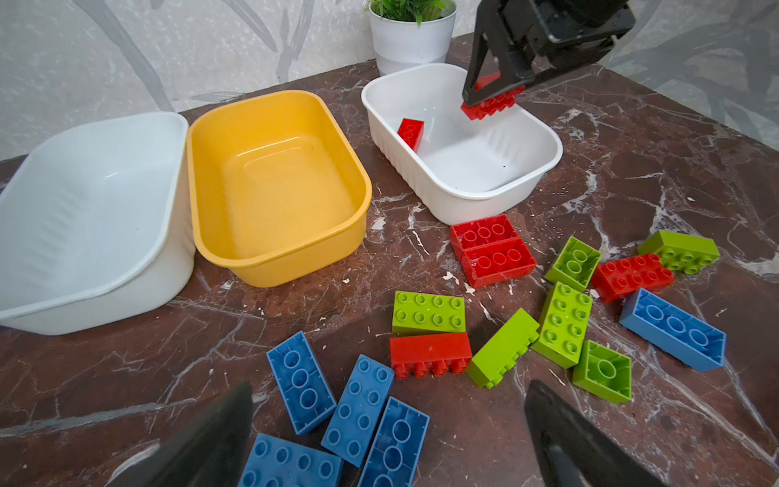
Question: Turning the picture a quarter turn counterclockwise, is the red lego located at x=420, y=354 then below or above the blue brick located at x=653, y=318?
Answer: below

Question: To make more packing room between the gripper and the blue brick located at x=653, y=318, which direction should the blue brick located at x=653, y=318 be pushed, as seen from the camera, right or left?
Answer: right

